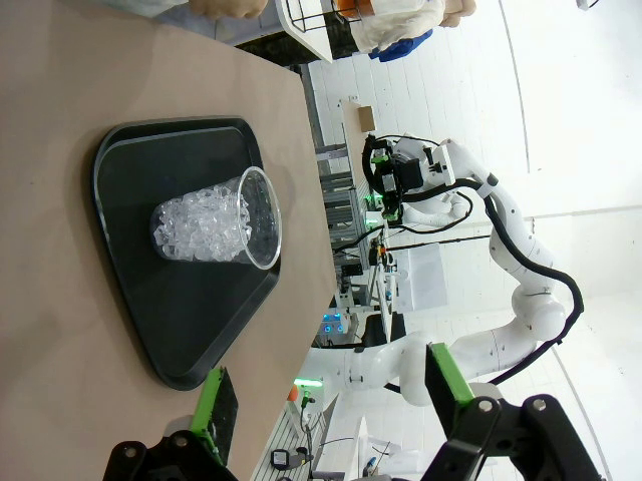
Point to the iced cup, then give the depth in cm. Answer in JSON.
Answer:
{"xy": [216, 220], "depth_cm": 29.4}

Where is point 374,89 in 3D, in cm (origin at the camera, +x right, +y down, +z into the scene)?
(53.0, -196.1, 383.2)

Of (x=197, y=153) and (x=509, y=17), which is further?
(x=509, y=17)

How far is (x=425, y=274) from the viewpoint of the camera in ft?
8.64

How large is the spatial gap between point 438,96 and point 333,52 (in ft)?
6.58

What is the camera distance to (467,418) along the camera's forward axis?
0.09 metres

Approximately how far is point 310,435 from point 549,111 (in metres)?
3.97

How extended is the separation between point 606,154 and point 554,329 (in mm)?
3858

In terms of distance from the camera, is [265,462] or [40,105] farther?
[265,462]

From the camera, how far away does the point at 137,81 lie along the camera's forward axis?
0.30m

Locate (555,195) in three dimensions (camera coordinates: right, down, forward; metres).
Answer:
(2.584, -0.733, 3.531)

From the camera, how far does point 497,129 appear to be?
355.2cm

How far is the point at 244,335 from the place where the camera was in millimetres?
490

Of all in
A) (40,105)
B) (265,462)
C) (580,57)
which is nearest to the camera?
(40,105)

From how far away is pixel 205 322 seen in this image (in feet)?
1.31

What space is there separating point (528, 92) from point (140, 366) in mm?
4241

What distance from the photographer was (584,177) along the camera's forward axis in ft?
10.90

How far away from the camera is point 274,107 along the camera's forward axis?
65.8cm
